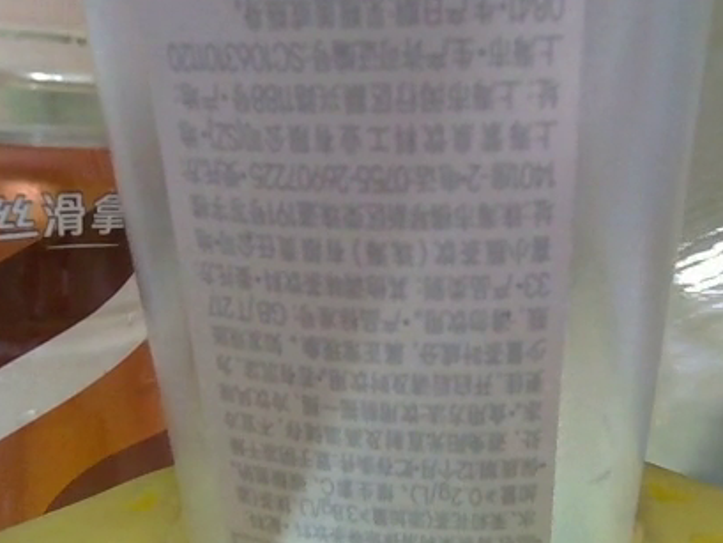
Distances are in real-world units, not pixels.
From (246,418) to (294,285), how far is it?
0.015 m

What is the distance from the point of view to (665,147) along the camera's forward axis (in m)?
0.052

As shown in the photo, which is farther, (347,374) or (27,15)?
(27,15)

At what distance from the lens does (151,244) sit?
0.062 metres

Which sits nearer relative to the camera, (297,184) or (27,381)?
(297,184)

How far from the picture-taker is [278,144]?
2.12 inches

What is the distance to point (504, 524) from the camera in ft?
0.209

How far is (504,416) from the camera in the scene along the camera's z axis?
0.060m

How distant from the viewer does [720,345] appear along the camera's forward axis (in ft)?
0.401

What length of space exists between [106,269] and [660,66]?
0.082 metres

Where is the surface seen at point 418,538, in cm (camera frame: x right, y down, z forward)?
(0.5, 2.5, 6.6)

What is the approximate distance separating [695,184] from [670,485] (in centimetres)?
5.5

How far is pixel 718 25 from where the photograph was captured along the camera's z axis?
10.2cm

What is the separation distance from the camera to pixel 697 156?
4.35 inches

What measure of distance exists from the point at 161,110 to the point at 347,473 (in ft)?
0.118

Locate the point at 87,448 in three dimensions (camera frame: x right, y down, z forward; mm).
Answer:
(-40, 26, 104)

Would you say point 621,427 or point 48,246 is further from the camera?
point 48,246
